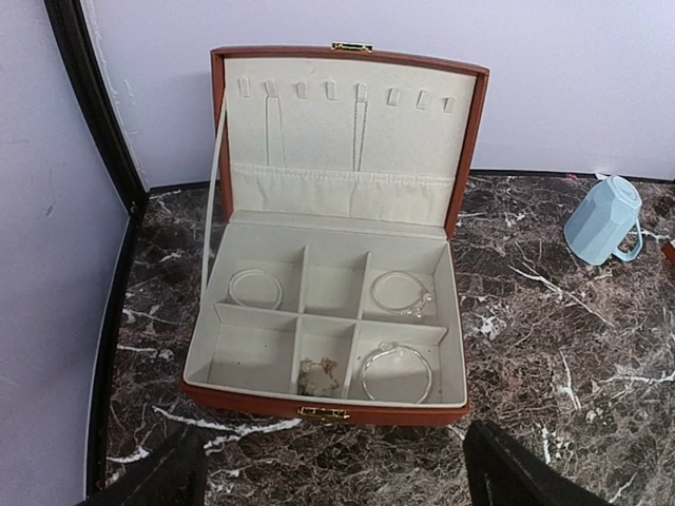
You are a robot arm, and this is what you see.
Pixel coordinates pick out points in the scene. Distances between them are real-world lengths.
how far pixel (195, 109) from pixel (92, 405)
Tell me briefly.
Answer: It's about 377 mm.
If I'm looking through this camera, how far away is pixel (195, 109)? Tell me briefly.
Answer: About 410 mm.
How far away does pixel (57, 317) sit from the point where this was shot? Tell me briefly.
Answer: About 297 mm from the camera.
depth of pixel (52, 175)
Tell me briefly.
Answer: That's 299 mm.
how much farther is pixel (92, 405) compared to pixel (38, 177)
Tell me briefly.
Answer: Something like 49 mm.
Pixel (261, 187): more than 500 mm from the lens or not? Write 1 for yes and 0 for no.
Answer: 0
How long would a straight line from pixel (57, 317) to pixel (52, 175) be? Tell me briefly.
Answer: Looks like 149 mm.
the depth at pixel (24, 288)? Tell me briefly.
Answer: It's about 248 mm away.
